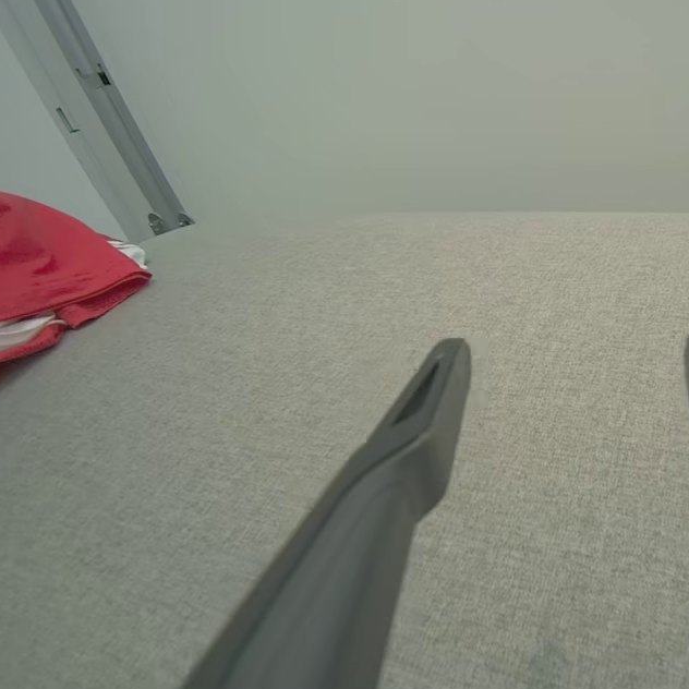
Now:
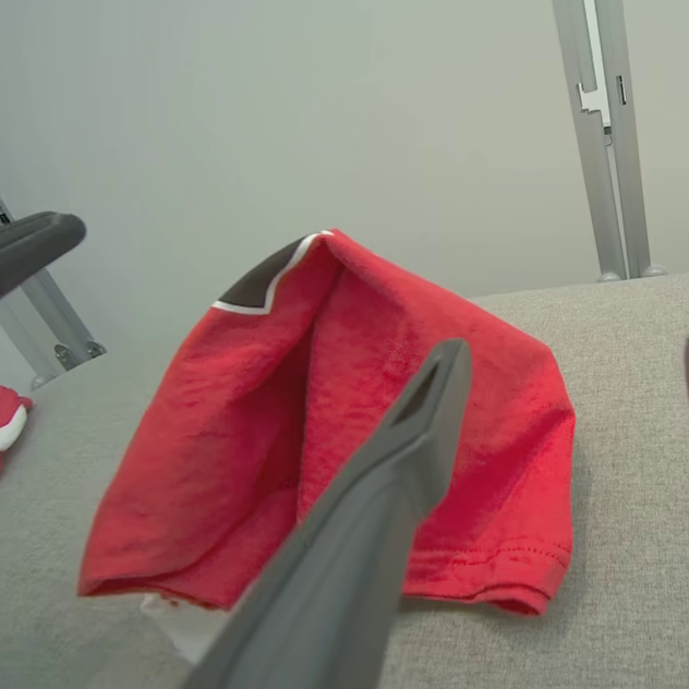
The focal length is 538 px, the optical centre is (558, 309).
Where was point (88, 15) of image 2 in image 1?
out of view
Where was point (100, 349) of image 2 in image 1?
[189, 222]
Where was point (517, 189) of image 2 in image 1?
[639, 93]
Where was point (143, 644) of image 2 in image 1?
[167, 586]
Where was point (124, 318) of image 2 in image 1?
[213, 193]
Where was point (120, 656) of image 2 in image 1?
[139, 596]
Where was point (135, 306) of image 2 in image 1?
[224, 182]
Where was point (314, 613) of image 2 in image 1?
on the gripper
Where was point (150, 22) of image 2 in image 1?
out of view
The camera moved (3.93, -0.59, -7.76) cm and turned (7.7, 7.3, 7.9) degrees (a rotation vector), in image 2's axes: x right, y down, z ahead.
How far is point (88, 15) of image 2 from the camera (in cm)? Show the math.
In image 1: out of view, so can't triangulate
Depth ≈ 69.0 cm
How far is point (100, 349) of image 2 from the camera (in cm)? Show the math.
In image 1: (189, 222)
Lens distortion: too large to triangulate
Depth ≈ 97.6 cm
